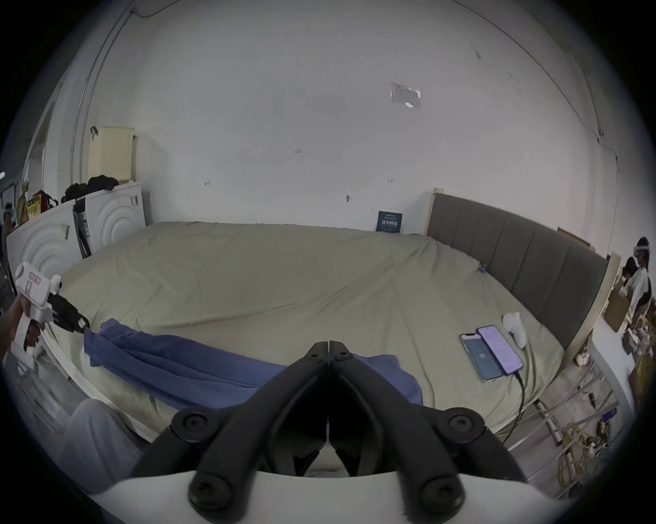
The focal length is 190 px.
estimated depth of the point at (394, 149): 1.09 m
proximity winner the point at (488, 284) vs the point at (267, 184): the point at (488, 284)
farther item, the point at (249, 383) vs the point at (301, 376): the point at (249, 383)
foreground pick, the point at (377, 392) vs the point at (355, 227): the point at (377, 392)
